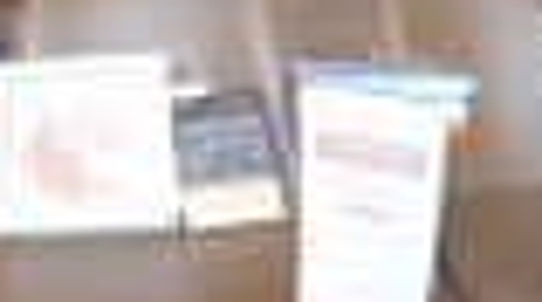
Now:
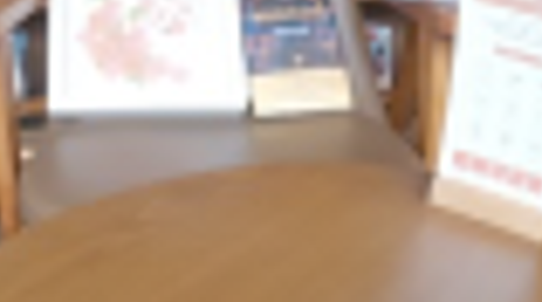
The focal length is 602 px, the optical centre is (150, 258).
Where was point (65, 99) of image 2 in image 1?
[5, 221]
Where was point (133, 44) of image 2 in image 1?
[71, 163]
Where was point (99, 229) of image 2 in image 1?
out of view
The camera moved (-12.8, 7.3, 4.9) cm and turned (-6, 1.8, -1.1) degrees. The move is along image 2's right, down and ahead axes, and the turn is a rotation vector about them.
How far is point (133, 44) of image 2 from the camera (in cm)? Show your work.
Same point in image 1: (71, 163)
Lens distortion: too large to triangulate
Estimated depth ≈ 89.3 cm
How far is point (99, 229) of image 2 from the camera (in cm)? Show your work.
Same point in image 1: out of view, so can't triangulate
Estimated depth ≈ 44.6 cm
